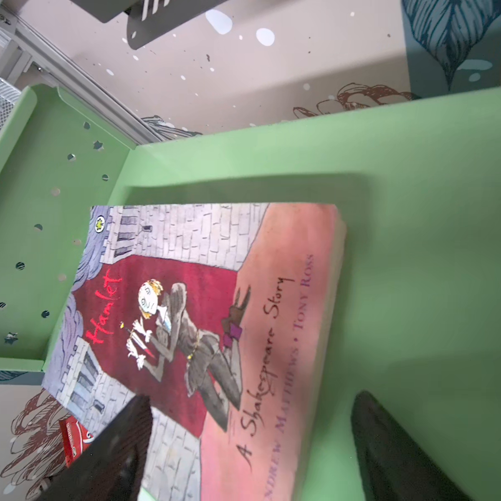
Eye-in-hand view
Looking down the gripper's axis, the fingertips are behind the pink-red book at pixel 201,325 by 44 mm.
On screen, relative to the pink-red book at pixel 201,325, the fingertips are lower.
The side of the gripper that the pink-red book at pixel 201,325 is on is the left.
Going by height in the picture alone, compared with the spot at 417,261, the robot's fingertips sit lower.
